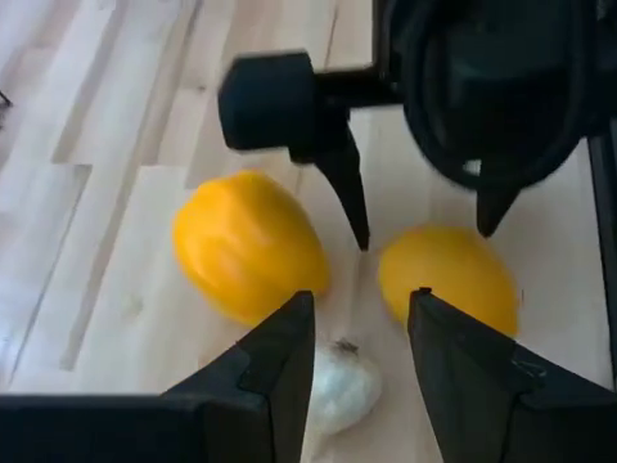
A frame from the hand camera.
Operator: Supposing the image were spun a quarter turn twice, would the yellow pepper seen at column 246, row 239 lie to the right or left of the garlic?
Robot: Right.
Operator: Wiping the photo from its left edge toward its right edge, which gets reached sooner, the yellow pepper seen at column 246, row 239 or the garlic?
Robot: The yellow pepper.
